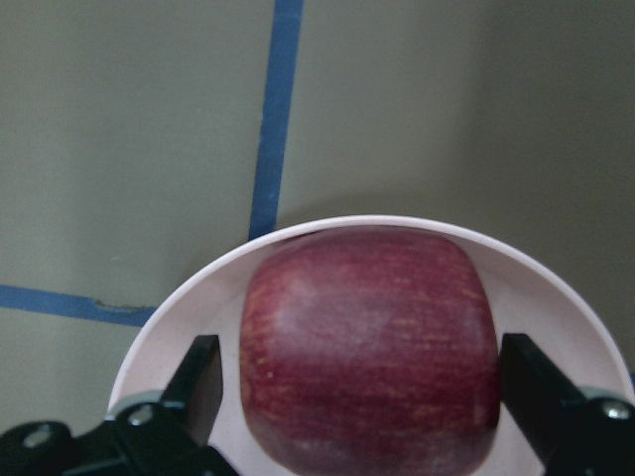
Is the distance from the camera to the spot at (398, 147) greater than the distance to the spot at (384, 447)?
yep
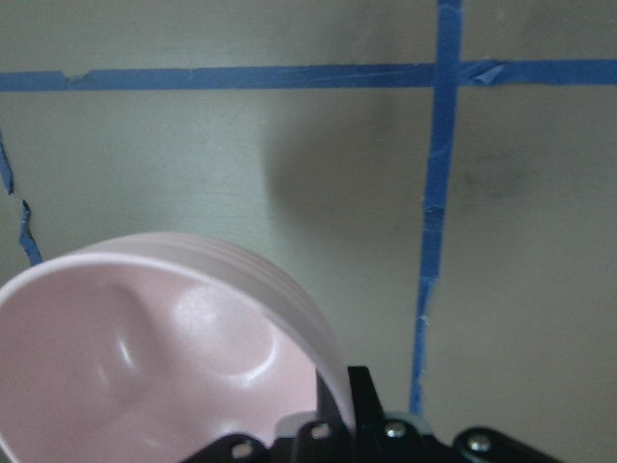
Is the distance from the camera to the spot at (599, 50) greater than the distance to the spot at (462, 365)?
nope
